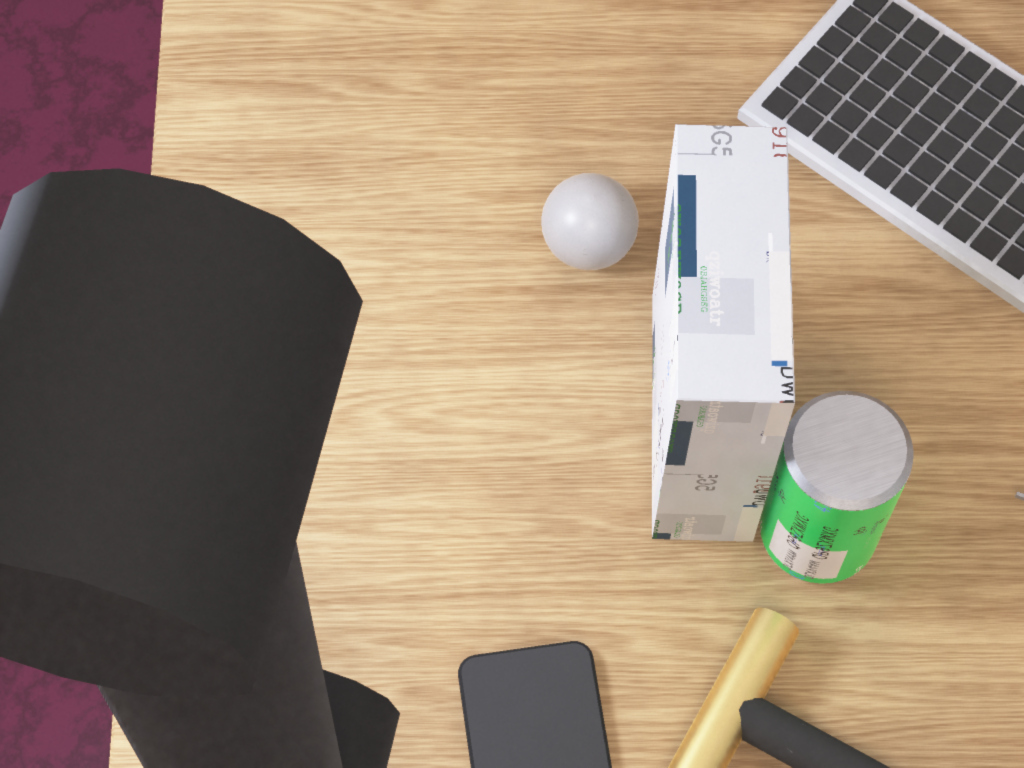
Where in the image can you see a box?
[721,332]

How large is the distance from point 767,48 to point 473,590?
398 millimetres

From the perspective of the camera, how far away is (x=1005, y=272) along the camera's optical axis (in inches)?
48.49

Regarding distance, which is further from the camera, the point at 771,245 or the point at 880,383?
the point at 880,383

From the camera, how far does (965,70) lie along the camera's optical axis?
128.5cm

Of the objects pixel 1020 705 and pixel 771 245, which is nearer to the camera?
pixel 771 245

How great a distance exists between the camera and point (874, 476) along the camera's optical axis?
1.063 m

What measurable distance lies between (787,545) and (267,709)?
503 millimetres

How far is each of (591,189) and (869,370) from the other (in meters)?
0.193

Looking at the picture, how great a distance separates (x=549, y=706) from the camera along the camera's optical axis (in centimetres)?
113.1

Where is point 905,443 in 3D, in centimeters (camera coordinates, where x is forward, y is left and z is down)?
(107.0, -20.0, 3.0)

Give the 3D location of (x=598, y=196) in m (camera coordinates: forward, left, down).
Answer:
(1.204, -0.049, -0.107)

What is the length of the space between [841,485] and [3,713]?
1185mm

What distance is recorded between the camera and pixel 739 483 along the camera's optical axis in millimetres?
1098

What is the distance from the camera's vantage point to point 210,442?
511mm

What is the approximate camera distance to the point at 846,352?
1226 millimetres

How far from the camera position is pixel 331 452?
1.200 m

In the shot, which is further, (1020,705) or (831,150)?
(831,150)
